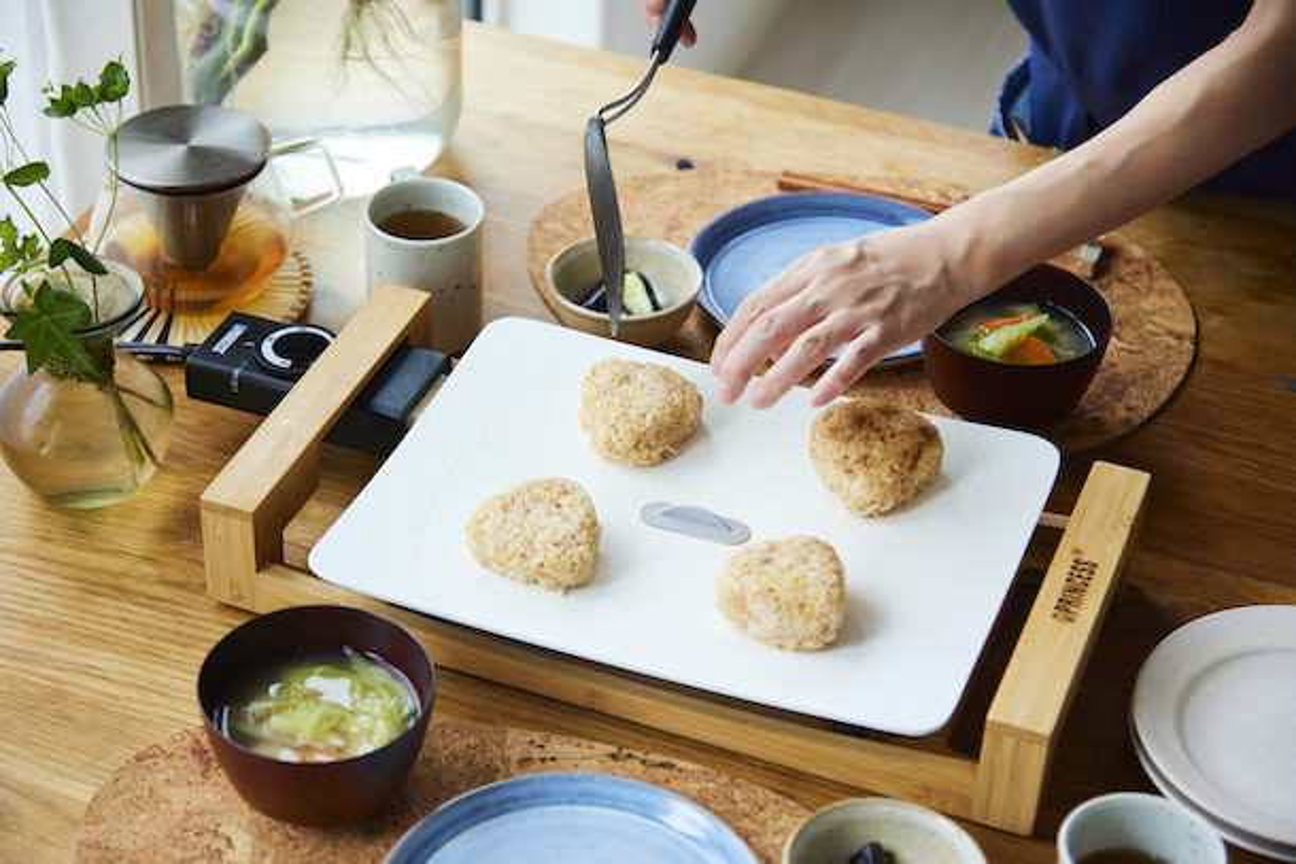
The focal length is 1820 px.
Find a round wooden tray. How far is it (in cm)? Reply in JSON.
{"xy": [1120, 279], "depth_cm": 120.9}
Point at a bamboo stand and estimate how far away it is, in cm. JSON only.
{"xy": [661, 705], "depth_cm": 88.2}
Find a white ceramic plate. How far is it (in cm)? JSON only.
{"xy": [674, 574], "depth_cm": 90.6}
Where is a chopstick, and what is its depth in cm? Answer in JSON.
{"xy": [889, 196], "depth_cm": 125.9}
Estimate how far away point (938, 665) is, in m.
0.867
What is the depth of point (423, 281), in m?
1.081
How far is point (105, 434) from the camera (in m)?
0.962
